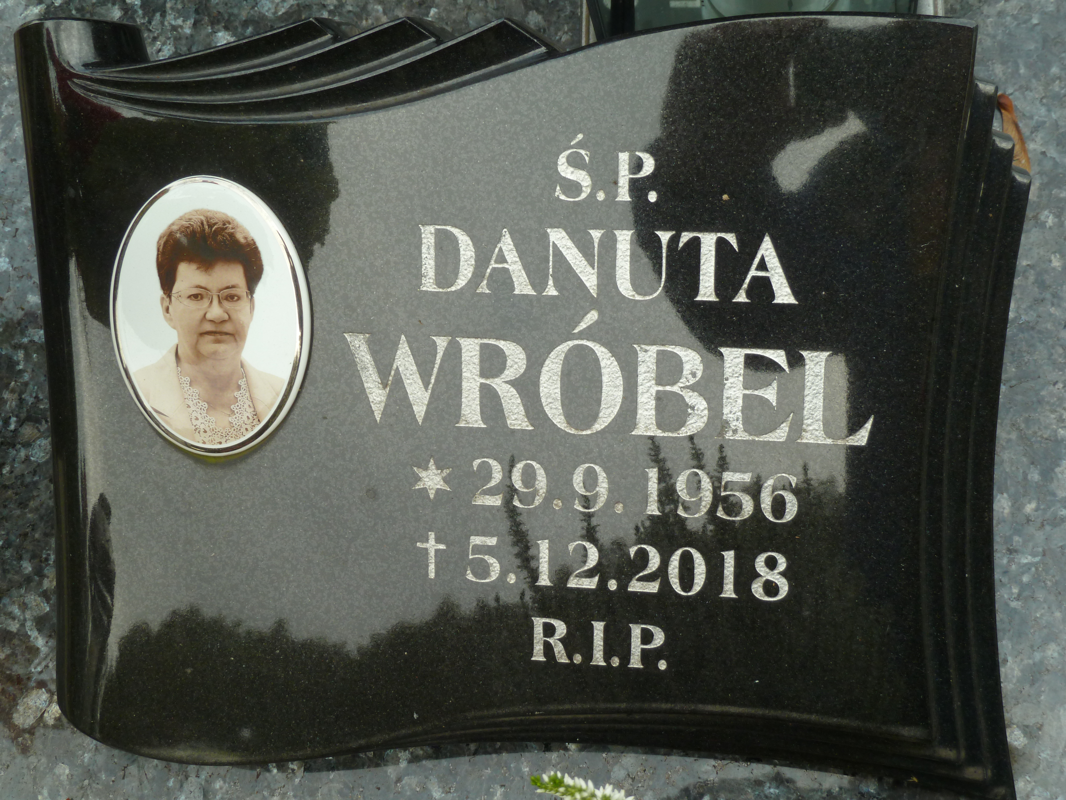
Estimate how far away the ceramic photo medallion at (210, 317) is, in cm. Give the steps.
Edge pixels: (214, 177), (214, 457)
Real span ≈ 11.8 cm
Span in pixels = 457 - 177 = 280 px
Focal length ≈ 1600 px
Distance = focal length · real span / span in pixels = 1600 · 11.8 / 280 = 67.4 cm
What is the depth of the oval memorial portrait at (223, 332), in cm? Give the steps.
Edge pixels: (210, 177), (210, 457)
Real span ≈ 11.8 cm
Span in pixels = 457 - 177 = 280 px
Distance = focal length · real span / span in pixels = 1600 · 11.8 / 280 = 67.4 cm
